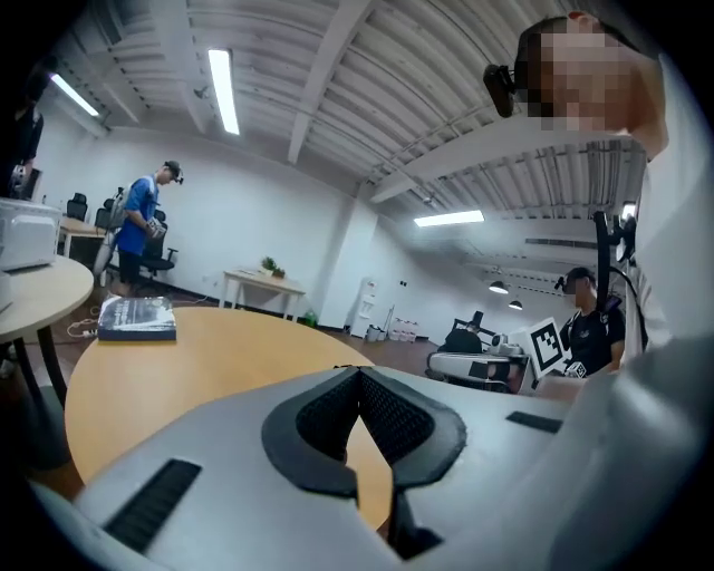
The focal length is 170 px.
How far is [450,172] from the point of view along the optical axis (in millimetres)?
1618

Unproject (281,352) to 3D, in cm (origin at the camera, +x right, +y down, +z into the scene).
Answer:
(-28.9, 25.9, 57.9)

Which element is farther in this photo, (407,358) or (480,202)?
(407,358)

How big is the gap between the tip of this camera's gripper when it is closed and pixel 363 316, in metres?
3.260

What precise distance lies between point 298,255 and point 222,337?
2.494 m

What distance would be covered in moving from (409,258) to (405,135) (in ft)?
8.857

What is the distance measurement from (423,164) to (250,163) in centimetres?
270.1

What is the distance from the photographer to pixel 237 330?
0.600 metres

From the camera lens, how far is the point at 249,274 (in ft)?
6.290

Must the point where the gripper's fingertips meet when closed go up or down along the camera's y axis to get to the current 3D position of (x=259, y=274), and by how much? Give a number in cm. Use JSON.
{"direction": "up", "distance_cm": 19.0}

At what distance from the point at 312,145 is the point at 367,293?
9.419 ft

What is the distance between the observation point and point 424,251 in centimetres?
412.1

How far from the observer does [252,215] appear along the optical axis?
7.793 feet

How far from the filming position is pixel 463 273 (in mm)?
4979

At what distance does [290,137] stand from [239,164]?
37.71 inches

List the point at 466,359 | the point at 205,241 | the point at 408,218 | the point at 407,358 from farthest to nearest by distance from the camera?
the point at 408,218 → the point at 407,358 → the point at 205,241 → the point at 466,359

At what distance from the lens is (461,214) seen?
1973 mm

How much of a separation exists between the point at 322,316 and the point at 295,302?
1.843 feet

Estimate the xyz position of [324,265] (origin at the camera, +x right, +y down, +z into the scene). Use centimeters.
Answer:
(-63.1, -34.7, 306.7)

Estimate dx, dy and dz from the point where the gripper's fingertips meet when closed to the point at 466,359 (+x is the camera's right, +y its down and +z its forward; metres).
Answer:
(0.129, 0.041, 0.070)

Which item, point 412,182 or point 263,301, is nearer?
point 412,182

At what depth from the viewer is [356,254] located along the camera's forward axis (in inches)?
121.30

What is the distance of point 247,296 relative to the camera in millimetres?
2547

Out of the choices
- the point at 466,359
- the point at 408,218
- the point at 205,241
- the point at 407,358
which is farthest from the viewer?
the point at 408,218

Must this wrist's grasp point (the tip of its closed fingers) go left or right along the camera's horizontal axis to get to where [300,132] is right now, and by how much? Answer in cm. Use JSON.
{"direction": "left", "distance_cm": 73.9}

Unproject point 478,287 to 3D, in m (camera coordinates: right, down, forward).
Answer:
(4.418, 0.093, 5.442)

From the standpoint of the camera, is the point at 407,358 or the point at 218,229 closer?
the point at 218,229
